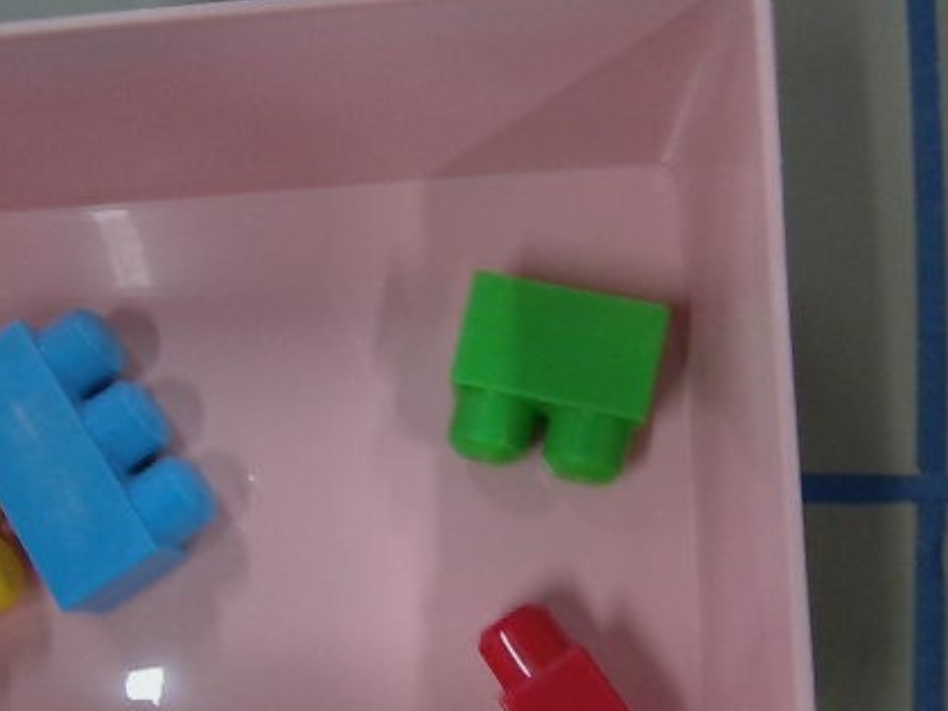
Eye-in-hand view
(1) Suppose the green block at (556, 353) leans over sideways onto the light-blue block at (64, 441). Which side of the green block at (556, 353) should be propped, right or left, camera's view?
Solution: left
(2) If the green block at (556, 353) were knocked directly away from the light-blue block at (64, 441), would it slide toward the right or left edge of the picture?
Solution: right
